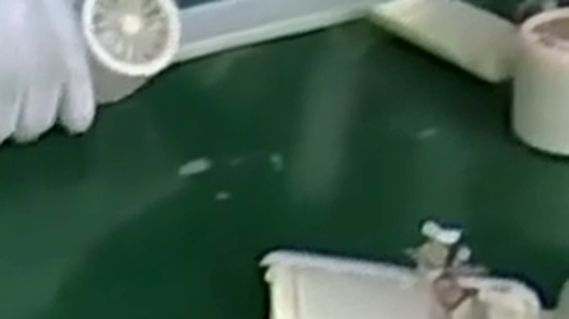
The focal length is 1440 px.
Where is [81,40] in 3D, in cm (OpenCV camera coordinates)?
(-9.7, -5.7, 68.4)

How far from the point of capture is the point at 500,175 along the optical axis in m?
0.769

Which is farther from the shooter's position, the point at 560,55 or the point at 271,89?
the point at 271,89

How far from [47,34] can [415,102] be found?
0.760 feet

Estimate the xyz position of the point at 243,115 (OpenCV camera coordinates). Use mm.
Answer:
(-27, -29, 937)

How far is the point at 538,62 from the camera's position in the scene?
69.9cm

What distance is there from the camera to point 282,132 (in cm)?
92.5

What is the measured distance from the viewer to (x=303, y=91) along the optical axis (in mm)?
912

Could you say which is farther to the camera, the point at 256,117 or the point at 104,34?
the point at 256,117

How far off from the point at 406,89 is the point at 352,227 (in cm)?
12.9

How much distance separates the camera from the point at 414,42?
2.536 ft

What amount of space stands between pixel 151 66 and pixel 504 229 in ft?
0.709

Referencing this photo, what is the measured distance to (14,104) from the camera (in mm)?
664

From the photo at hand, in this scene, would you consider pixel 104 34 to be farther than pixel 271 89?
No

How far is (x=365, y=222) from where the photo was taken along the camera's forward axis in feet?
2.951

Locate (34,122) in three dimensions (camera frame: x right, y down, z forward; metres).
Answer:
(-0.119, -0.018, 0.680)

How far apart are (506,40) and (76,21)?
20.7 centimetres

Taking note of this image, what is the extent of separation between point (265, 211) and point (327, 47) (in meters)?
0.116

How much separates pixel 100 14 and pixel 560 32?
0.718 ft

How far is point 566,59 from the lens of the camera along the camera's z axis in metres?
0.691

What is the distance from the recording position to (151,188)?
2.368 ft
